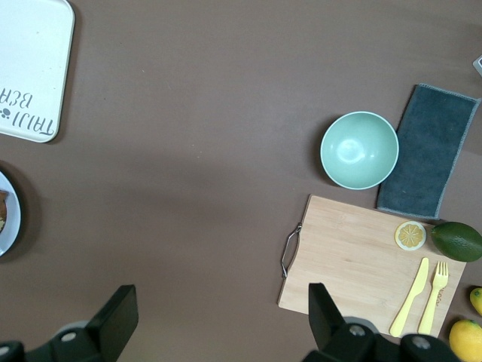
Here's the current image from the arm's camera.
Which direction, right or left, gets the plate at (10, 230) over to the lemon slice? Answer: right
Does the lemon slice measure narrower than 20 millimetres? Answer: no
